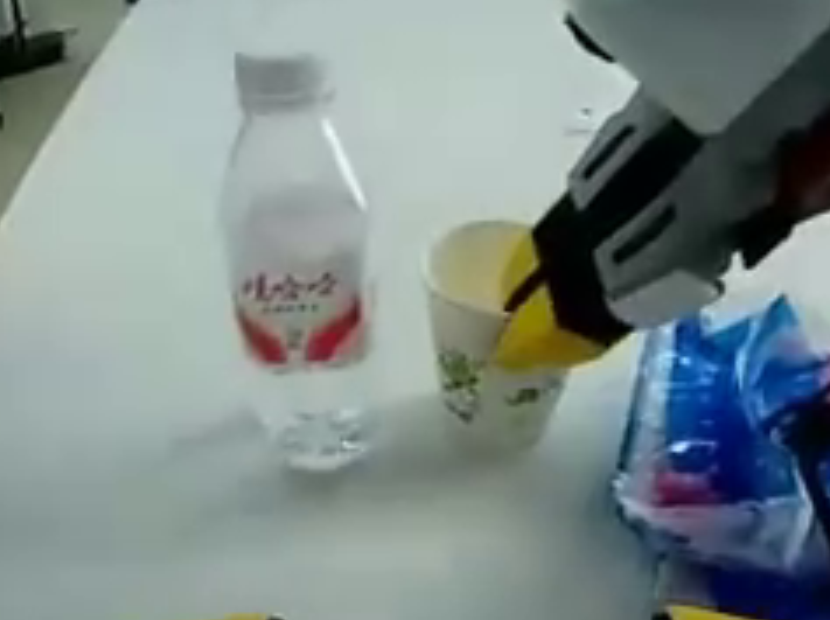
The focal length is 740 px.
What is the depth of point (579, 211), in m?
0.25
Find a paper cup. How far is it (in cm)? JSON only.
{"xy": [499, 408], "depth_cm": 30.2}
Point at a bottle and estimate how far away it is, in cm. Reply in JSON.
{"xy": [295, 218], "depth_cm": 23.5}
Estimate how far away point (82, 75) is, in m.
2.88
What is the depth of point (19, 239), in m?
0.44
